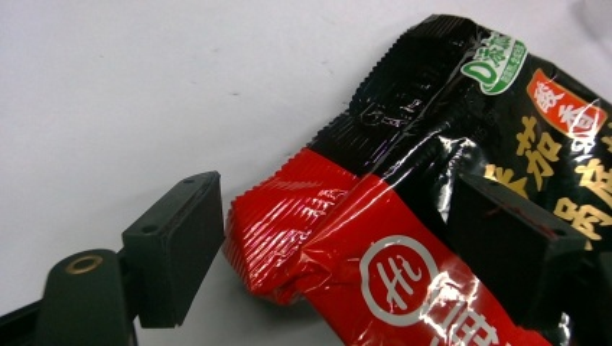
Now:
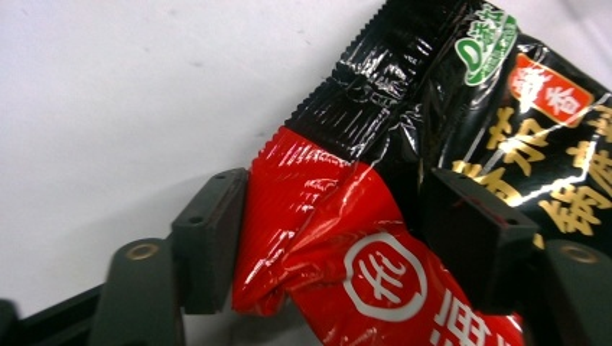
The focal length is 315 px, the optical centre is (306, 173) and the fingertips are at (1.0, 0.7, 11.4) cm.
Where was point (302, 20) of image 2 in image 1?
[326, 53]
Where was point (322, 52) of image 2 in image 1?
[344, 80]
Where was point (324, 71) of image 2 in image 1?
[345, 97]
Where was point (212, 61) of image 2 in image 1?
[248, 90]
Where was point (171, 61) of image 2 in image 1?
[213, 91]
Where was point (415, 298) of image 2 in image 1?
[423, 304]
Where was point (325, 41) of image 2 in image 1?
[346, 70]
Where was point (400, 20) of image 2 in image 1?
[409, 55]
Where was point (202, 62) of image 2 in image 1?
[239, 92]
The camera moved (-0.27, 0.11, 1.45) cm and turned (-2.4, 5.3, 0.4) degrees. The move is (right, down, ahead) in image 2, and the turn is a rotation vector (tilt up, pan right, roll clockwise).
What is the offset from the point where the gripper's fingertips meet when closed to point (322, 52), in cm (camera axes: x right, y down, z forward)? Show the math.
Same point in image 1: (344, 80)
Lens distortion: small
Corrected for the turn = (344, 80) rotated by (2.4, -5.3, -0.4) degrees = (314, 66)
Shift in y = 66 − 52 = 14 px
Pixels from centre = 66 − 173 = -107 px
Depth = (focal length × move down − pixels from centre × move ahead) ÷ shift = (315 × 0.11 − (-107) × 1.45) ÷ 14 = (34.65 − (-155.15)) ÷ 14 = 189.8 ÷ 14 = 13.6 cm
Right of the camera = (x − centre x) × depth ÷ focal length = (322 − 306) × 13.6 ÷ 315 = 0.7 cm
Down from the camera = (y − centre y) × depth ÷ focal length = (52 − 173) × 13.6 ÷ 315 = -5.2 cm
From the fingertips = (right, down, depth) − fingertips = (0.7, -5.2, 13.6) − (1.0, 0.7, 11.4) = (-0.3, -5.9, 2.2) cm
Between the fingers? no
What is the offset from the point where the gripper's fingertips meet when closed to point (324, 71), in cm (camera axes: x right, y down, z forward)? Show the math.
Same point in image 1: (345, 97)
Lens distortion: small
Corrected for the turn = (345, 97) rotated by (2.4, -5.3, -0.4) degrees = (315, 83)
Shift in y = 83 − 71 = 12 px
Pixels from centre = 83 − 173 = -90 px
Depth = (focal length × move down − pixels from centre × move ahead) ÷ shift = (315 × 0.11 − (-90) × 1.45) ÷ 12 = (34.65 − (-130.5)) ÷ 12 = 165.15 ÷ 12 = 13.8 cm
Right of the camera = (x − centre x) × depth ÷ focal length = (324 − 306) × 13.8 ÷ 315 = 0.8 cm
Down from the camera = (y − centre y) × depth ÷ focal length = (71 − 173) × 13.8 ÷ 315 = -4.5 cm
From the fingertips = (right, down, depth) − fingertips = (0.8, -4.5, 13.8) − (1.0, 0.7, 11.4) = (-0.2, -5.2, 2.4) cm
Between the fingers? no
